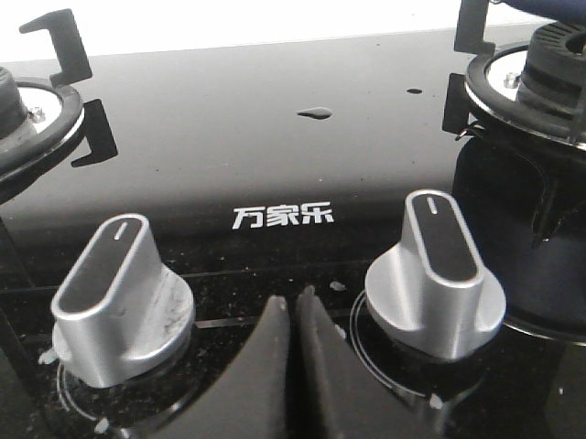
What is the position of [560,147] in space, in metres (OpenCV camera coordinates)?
(0.143, -0.029, 0.244)

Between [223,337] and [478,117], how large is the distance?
21.1cm

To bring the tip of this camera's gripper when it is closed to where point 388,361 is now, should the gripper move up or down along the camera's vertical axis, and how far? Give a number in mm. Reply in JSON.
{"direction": "down", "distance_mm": 19}

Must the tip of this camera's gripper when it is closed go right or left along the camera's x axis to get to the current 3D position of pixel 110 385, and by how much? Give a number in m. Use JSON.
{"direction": "left", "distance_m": 0.052}

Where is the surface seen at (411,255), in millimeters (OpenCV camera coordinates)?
(36, 17, 139)

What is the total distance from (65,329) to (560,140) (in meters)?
0.250

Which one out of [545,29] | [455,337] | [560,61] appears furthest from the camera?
[545,29]

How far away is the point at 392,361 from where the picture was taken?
5.79 inches

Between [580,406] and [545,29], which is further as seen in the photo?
[545,29]

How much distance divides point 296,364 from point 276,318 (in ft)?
0.037

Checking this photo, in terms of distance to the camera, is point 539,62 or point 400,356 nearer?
point 400,356

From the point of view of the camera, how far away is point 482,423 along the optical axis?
13.0cm

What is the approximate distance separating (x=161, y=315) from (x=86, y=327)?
26 mm

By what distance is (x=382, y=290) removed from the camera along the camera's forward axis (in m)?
0.145

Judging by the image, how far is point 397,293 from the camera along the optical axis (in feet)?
0.464

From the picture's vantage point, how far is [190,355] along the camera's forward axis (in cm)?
15.3

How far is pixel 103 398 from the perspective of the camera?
0.466 feet

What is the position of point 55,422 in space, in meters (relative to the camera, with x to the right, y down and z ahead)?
(-0.072, 0.066, 0.137)

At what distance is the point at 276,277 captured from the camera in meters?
0.181

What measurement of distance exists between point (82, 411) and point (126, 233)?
0.056 metres

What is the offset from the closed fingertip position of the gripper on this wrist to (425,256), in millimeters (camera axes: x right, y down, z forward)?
(38, -17, 11)

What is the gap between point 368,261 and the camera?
0.185m

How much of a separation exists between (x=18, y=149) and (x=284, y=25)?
1.126ft

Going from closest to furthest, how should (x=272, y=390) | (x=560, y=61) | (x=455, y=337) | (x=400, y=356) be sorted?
1. (x=272, y=390)
2. (x=455, y=337)
3. (x=400, y=356)
4. (x=560, y=61)

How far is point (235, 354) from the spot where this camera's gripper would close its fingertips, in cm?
4.5

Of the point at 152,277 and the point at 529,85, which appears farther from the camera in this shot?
the point at 529,85

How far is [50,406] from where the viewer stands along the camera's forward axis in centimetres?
14.1
